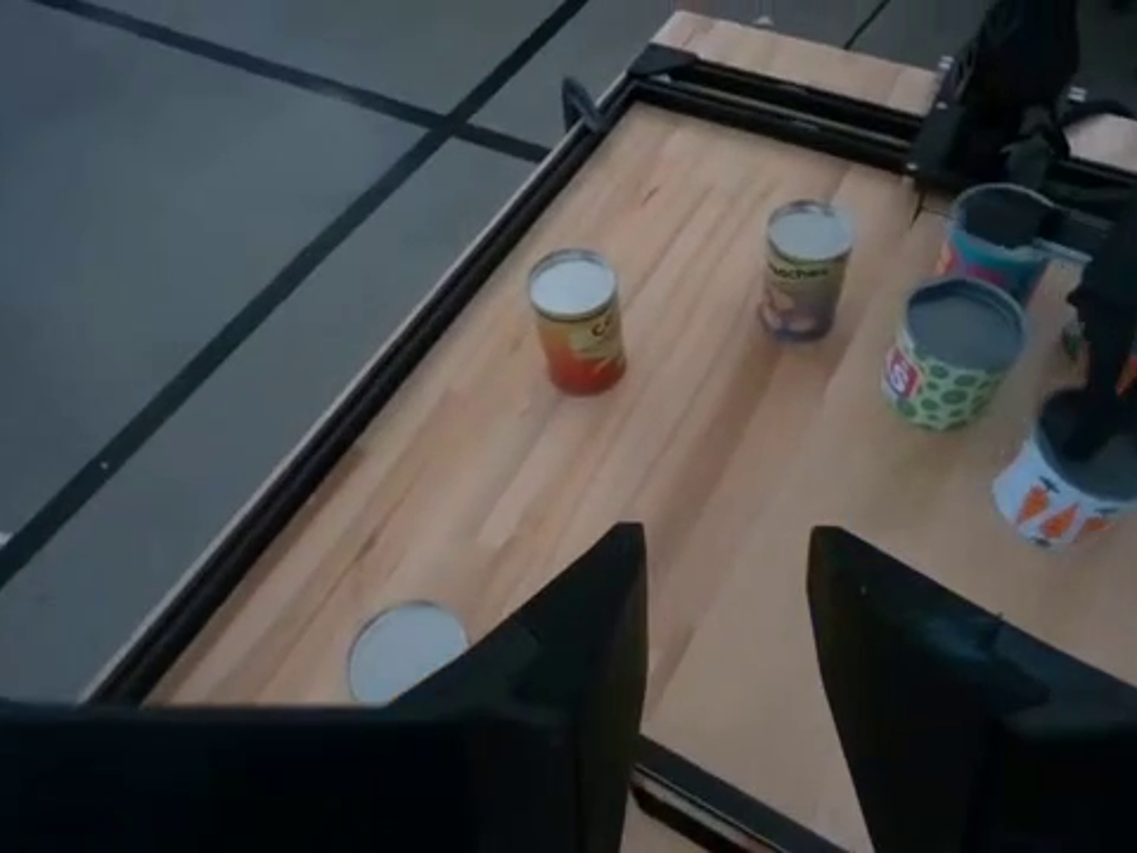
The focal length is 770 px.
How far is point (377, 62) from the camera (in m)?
2.501
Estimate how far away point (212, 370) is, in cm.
175.8
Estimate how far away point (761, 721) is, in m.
0.347
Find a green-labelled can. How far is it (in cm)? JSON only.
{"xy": [953, 354], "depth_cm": 39.4}
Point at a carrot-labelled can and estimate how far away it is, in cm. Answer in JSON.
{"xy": [1083, 465], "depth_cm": 35.6}
